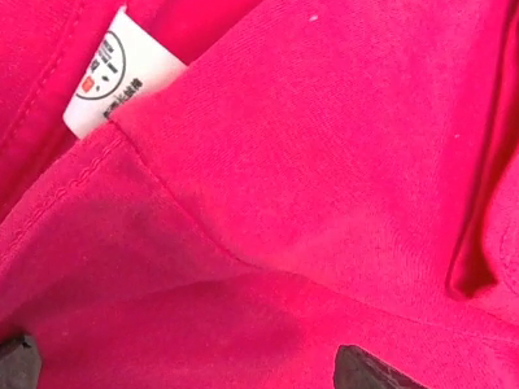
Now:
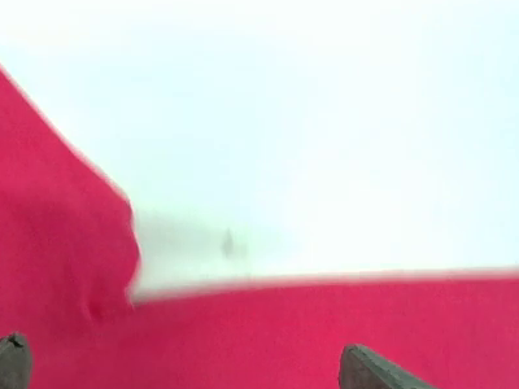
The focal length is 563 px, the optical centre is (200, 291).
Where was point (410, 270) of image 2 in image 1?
out of view
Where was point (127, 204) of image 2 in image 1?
out of view
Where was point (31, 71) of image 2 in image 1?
out of view
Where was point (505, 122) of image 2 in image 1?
out of view
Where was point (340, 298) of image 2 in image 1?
out of view
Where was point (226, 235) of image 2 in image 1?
out of view
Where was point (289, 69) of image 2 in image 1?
out of view
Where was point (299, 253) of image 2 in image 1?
out of view
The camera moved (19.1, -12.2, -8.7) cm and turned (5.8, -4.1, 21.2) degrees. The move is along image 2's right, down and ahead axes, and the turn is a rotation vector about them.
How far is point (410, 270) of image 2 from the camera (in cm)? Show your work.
Match in image 1: out of view, so can't triangulate
Depth ≈ 35.4 cm
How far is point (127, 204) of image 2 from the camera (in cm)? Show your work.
Match in image 1: out of view, so can't triangulate
Depth ≈ 28.8 cm
